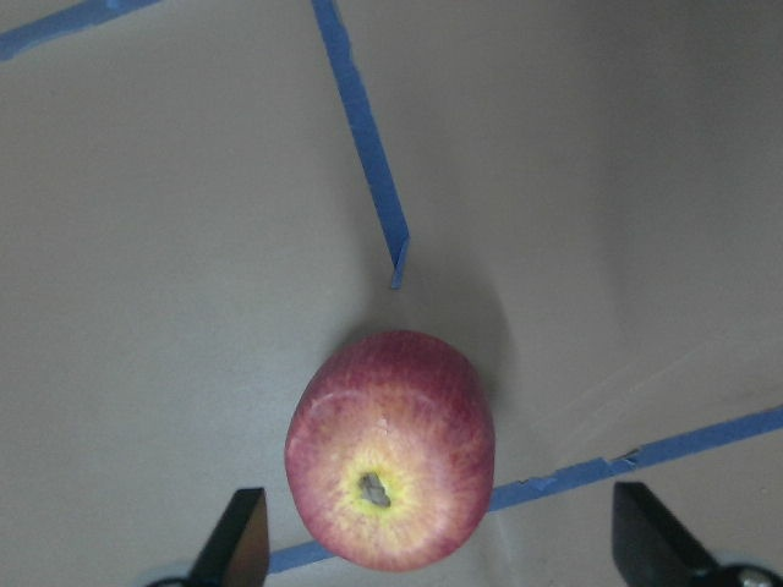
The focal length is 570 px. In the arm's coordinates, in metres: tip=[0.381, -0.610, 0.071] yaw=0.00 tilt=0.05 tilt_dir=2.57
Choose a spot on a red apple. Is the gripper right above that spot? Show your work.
Red apple: pixel (389, 443)
Spot straight below the gripper: (434, 481)
Error right in the picture ≈ -0.014 m
Error up in the picture ≈ 0.012 m
Picture right, in the arm's axes = (cos(yaw), sin(yaw)) = (cos(0.00), sin(0.00)) = (1.000, 0.000)
Picture up, in the arm's axes = (-sin(yaw), cos(yaw)) = (0.000, 1.000)
Move = error right × picture right + error up × picture up = -0.014 × (1.000, 0.000) + 0.012 × (0.000, 1.000) = (-0.014, 0.012) m
Goal = tip + move = (0.381, -0.610) + (-0.014, 0.012) = (0.367, -0.598) m
Distance to move = √((-0.014)² + 0.012²) = 0.018 m
Lined up (within 0.02 m)? 0.018 < 0.02, so yes
